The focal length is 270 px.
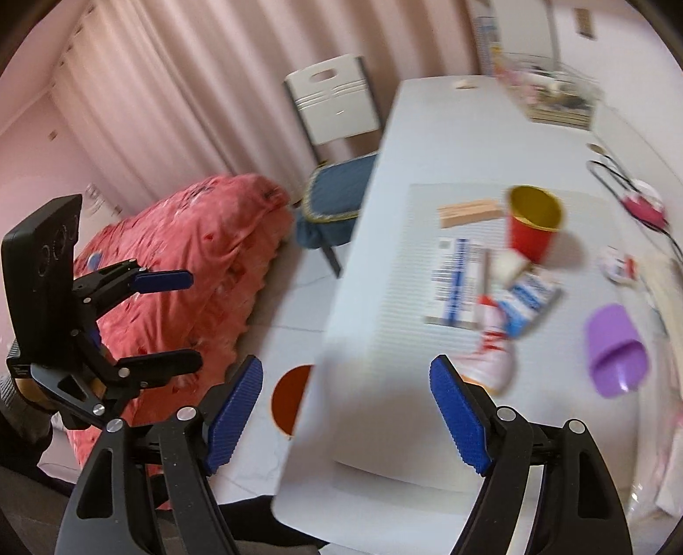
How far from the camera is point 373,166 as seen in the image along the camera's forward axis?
105.8 centimetres

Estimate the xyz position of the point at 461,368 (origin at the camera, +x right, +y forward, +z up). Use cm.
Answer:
(10.6, 21.4, -8.0)

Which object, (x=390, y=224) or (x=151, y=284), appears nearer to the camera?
(x=151, y=284)

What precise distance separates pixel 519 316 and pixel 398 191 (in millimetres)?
286

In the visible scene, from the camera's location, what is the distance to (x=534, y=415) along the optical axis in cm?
17.5

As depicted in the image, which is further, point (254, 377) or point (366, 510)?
point (366, 510)

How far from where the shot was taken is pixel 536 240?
0.219 meters

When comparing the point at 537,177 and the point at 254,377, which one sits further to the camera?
the point at 537,177

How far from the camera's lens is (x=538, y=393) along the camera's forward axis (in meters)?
0.186

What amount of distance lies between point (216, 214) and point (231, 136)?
26.24 inches

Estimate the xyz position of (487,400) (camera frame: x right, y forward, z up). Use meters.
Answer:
(0.051, 0.077, -0.042)

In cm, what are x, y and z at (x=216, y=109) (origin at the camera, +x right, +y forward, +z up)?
(-72.5, 123.9, 99.2)

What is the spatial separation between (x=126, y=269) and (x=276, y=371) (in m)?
1.007

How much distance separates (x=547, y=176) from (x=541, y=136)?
0.185 meters

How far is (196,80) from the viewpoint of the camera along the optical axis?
1072 mm

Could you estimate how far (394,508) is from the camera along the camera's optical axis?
0.559 feet

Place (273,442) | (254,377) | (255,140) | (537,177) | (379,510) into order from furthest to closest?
(255,140) > (273,442) > (537,177) > (379,510) > (254,377)

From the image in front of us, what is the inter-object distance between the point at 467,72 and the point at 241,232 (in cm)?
126.2

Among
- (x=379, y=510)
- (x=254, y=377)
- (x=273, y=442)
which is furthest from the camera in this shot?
(x=273, y=442)

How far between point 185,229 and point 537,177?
1.224 metres

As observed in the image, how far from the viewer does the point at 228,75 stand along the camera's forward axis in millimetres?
1077

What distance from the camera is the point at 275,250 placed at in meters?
1.452

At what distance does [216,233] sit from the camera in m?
1.056
